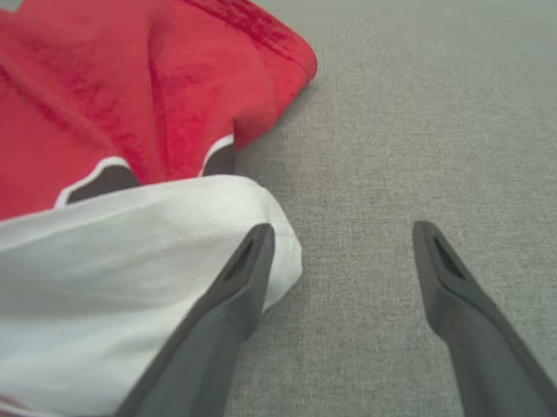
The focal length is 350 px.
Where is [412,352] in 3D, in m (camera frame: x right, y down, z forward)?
(0.051, 0.055, 0.129)

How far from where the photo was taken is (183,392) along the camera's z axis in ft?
0.213

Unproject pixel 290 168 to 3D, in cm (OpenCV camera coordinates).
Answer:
(0.7, -2.1, 19.0)

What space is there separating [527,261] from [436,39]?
22.0 centimetres

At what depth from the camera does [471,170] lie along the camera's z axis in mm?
185

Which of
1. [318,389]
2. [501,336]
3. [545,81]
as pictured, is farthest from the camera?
[545,81]

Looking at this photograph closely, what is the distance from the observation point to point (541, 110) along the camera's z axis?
221 mm

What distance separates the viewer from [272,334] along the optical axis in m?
0.138

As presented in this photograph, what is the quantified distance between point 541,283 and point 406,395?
0.082m

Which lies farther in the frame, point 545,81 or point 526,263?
point 545,81

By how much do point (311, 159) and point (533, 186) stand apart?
0.124 m

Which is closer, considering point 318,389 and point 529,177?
point 318,389

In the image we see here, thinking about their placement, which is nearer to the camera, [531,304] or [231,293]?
[231,293]

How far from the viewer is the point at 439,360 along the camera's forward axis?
127 millimetres

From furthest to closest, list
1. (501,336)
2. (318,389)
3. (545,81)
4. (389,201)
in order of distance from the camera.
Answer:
1. (545,81)
2. (389,201)
3. (318,389)
4. (501,336)

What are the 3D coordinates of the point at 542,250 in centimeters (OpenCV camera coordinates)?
(12.5, 2.0, 15.3)

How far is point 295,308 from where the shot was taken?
0.144 metres

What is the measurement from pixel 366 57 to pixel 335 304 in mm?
200

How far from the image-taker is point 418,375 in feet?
0.408

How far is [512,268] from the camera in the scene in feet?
0.489

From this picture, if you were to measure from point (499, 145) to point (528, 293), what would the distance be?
0.322 ft

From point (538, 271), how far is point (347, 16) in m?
0.269

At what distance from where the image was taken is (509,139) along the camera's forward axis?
20.1cm
